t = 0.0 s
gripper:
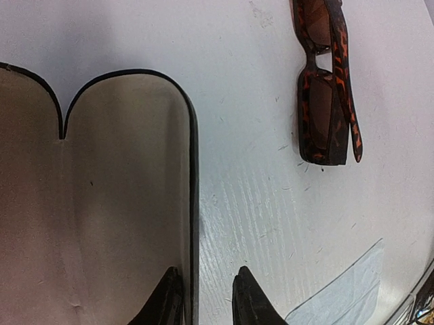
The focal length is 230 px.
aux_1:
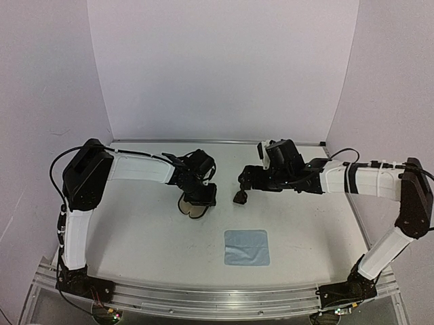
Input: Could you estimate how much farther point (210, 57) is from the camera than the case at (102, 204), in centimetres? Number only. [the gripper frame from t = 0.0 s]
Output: 2.5
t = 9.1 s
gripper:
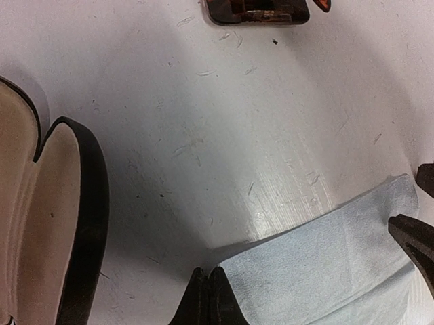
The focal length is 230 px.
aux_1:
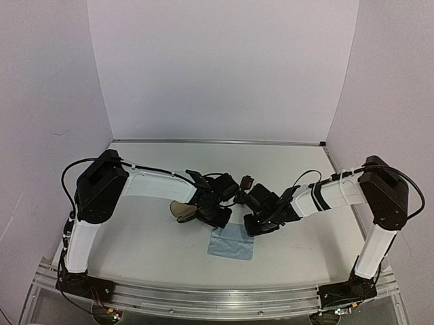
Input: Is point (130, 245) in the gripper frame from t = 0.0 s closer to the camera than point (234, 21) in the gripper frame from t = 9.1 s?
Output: Nope.
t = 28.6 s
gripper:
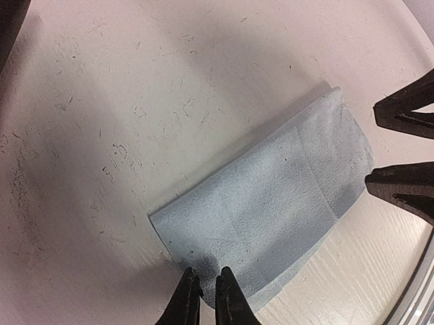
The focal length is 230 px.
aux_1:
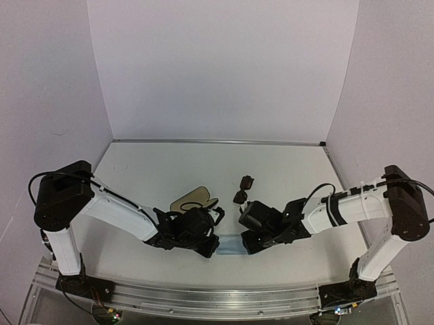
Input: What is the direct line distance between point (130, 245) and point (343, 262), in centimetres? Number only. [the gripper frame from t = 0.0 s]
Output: 17.7
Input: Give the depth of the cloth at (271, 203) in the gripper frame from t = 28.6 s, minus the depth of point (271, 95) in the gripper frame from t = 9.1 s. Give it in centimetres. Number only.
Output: 2.0
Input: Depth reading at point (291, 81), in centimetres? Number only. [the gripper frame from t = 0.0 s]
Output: 13.8
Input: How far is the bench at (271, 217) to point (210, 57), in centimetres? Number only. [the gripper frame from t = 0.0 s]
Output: 10.1
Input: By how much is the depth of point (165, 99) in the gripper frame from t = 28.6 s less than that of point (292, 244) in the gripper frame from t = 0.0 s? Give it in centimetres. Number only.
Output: 3.6
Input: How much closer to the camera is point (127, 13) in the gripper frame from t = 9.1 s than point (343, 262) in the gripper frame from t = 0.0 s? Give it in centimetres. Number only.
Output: 8.4
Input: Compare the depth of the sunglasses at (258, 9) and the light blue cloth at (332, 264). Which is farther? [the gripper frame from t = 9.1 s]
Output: light blue cloth
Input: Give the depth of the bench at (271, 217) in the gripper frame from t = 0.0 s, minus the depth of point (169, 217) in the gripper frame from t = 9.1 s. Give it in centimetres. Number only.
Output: 4.5
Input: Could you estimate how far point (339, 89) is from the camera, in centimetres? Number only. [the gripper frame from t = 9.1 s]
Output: 9.2
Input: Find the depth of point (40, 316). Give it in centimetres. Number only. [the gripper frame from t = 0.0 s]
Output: 8.6
